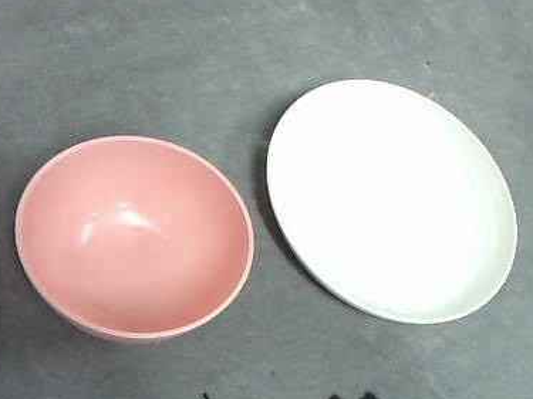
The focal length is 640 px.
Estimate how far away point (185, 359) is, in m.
0.383
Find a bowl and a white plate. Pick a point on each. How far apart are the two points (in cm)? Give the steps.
Bowl: pixel (135, 236), depth ≈ 39.9 cm
White plate: pixel (391, 200), depth ≈ 48.8 cm
Gap across the image ≈ 16.6 cm
Depth gap = 48.8 − 39.9 = 8.9 cm
Total distance = √(gap across the image² + depth gap²) = √(16.6² + 8.9²) = 18.8 cm
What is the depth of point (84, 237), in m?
0.378
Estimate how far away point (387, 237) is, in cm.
47.1
